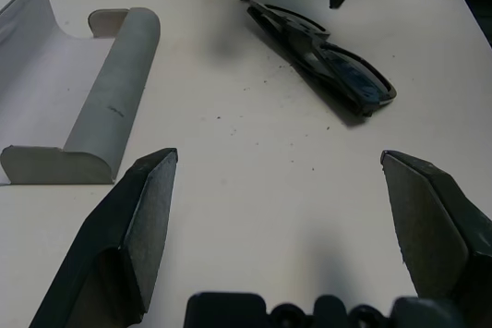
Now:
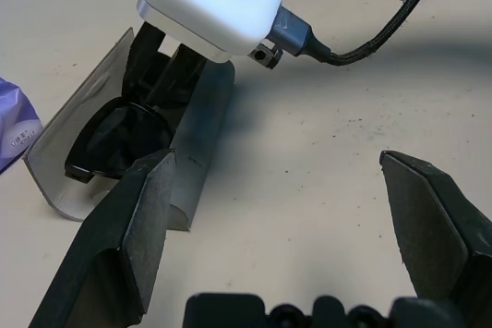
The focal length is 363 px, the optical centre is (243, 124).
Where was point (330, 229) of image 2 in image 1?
[262, 168]
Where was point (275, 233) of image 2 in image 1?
[206, 176]
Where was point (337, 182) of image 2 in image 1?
[267, 124]
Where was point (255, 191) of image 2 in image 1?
[184, 139]
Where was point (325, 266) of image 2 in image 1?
[257, 202]
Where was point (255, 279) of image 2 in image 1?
[186, 222]
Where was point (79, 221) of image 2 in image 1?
out of view
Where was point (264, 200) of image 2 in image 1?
[194, 146]
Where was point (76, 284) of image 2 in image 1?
on the gripper
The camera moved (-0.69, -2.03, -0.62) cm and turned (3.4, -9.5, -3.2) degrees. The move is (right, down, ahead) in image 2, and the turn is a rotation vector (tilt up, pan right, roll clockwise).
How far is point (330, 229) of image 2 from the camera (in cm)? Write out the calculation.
Same point in image 1: (262, 168)
Lens distortion: small
Without the rotation = (262, 168) rotated by (-3.4, 9.5, 3.2) degrees = (321, 194)
Parallax in y = 194 - 229 = -35 px
Pixels from centre = 194 - 124 = 70 px
Depth = (focal length * move down - pixels from centre * move ahead) / parallax = (363 * (-2.03) - 70 * (-0.62)) / (-35) = (-736.89 - (-43.4)) / (-35) = -693.49 / (-35) = 19.8 cm
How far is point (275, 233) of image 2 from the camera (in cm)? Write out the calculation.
Same point in image 1: (206, 176)
Lens distortion: small
Without the rotation = (206, 176) rotated by (-3.4, 9.5, 3.2) degrees = (263, 198)
Parallax in y = 198 - 233 = -35 px
Pixels from centre = 198 - 124 = 74 px
Depth = (focal length * move down - pixels from centre * move ahead) / parallax = (363 * (-2.03) - 74 * (-0.62)) / (-35) = (-736.89 - (-45.88)) / (-35) = -691.01 / (-35) = 19.7 cm
